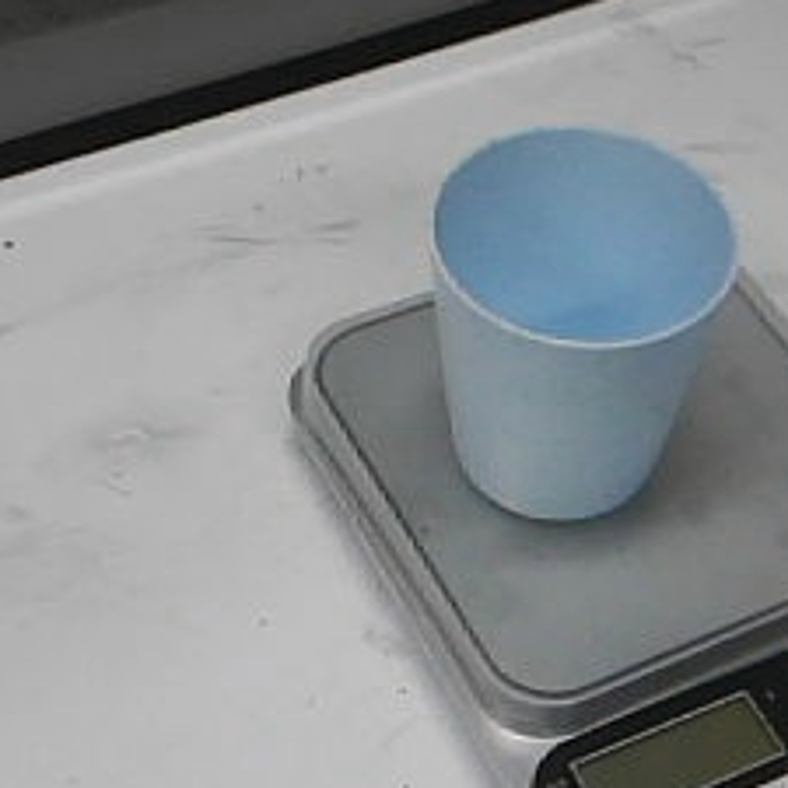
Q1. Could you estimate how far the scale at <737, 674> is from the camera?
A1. about 17.9 in

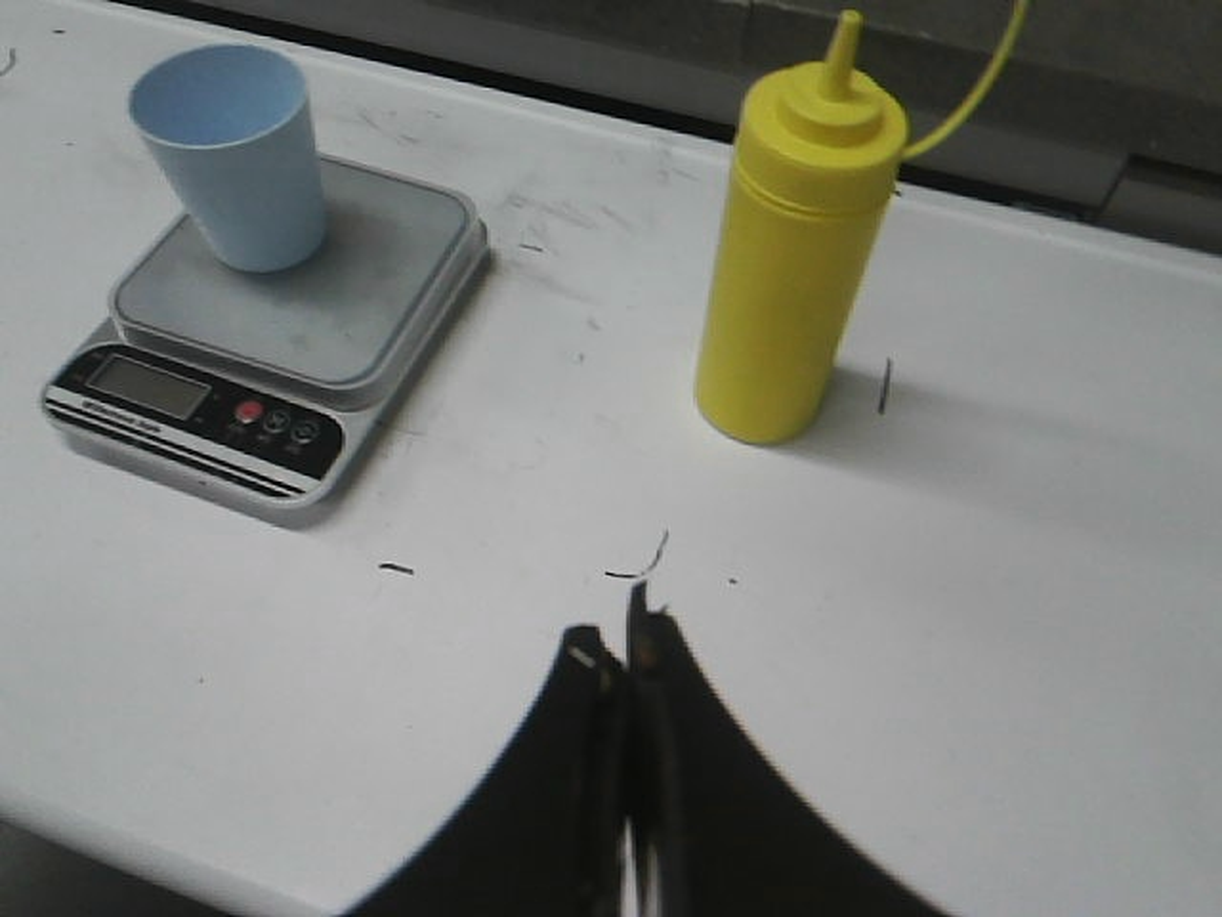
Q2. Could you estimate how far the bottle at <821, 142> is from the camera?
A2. about 13.3 in

